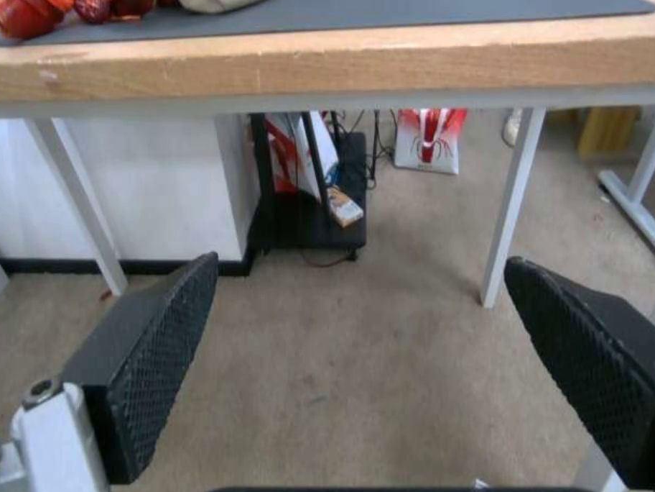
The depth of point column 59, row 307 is 115.4 cm.
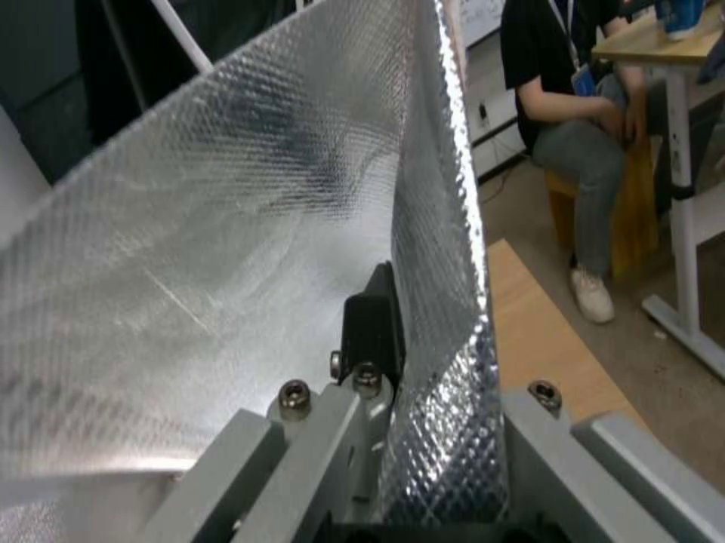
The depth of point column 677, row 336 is 119.8 cm.
